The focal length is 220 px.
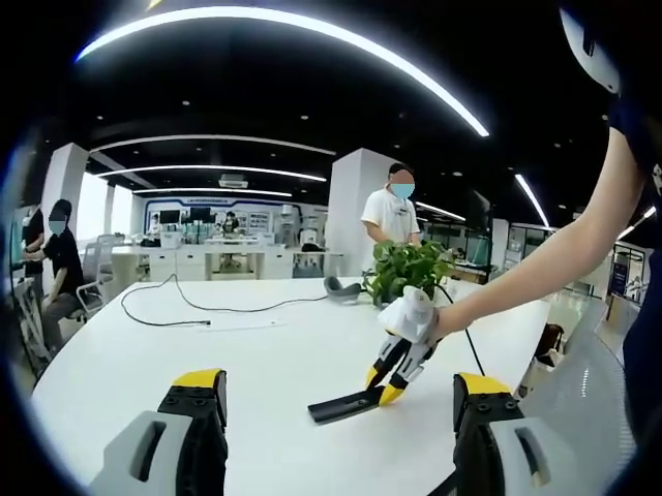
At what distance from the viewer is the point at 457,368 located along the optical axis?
0.43 metres

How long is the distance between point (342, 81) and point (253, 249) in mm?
2275

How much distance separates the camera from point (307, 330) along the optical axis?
60.5 centimetres

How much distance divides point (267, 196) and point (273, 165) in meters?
0.76

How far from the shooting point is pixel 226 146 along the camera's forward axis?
306.5 centimetres

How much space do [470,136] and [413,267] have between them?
272.5cm

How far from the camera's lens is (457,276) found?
1.86 meters

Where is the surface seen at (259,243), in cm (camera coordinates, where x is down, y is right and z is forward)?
(-35.6, -120.2, 299.0)

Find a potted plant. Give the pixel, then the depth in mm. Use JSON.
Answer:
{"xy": [403, 267], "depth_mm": 806}

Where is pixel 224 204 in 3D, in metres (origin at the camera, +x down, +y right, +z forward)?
(-1.455, -2.669, 4.313)

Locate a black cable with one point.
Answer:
(197,306)

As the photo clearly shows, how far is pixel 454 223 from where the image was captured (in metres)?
4.49

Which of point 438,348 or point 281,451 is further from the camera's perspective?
point 438,348

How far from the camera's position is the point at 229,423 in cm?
23.0

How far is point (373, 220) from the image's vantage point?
164.7cm

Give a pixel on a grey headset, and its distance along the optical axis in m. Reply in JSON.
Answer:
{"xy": [338, 287], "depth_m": 0.968}

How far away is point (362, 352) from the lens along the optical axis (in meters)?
0.50

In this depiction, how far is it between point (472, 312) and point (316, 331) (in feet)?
1.43

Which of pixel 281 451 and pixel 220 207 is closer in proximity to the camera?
pixel 281 451

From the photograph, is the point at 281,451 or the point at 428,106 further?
the point at 428,106

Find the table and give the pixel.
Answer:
(155, 351)
